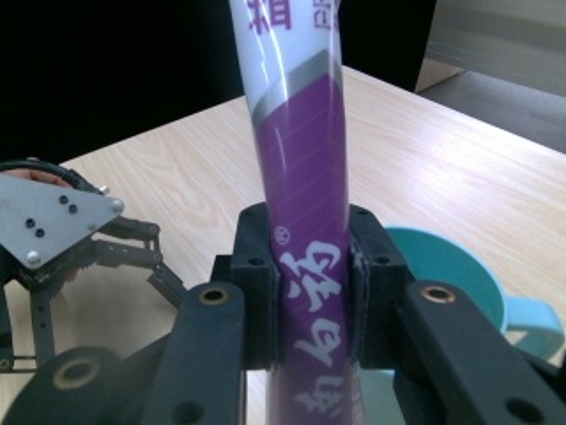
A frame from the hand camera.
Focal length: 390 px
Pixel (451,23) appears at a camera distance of 65.3 in.
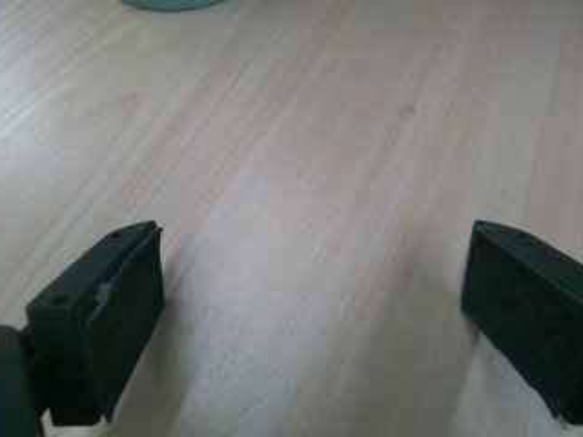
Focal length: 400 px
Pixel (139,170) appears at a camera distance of 4.7 in.
